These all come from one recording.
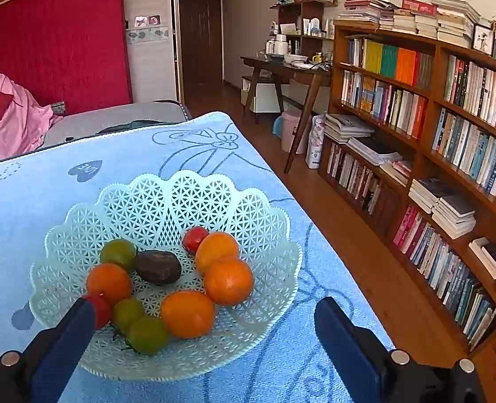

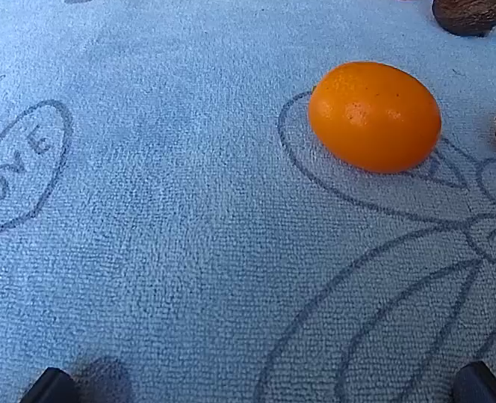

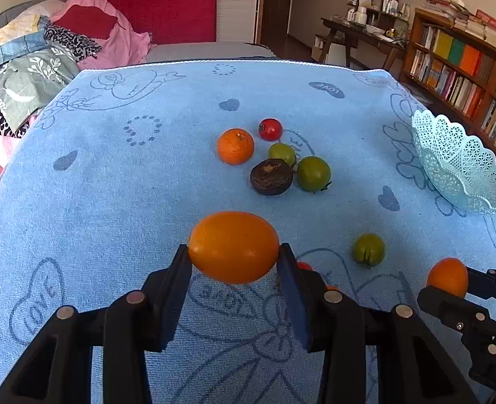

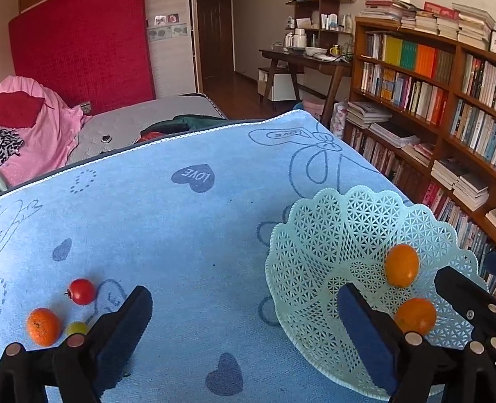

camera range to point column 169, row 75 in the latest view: 287.7 cm
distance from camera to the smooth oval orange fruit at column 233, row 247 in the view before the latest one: 10.5 cm
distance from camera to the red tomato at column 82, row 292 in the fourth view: 19.9 cm
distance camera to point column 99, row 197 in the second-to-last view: 20.6 cm
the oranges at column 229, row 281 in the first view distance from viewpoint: 19.4 cm
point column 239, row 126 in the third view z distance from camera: 30.6 cm
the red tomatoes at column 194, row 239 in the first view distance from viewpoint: 25.4 cm
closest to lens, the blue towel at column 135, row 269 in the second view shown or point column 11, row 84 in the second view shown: The blue towel at column 135, row 269 in the second view shown
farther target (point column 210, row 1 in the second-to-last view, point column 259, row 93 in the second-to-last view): Point column 210, row 1 in the second-to-last view
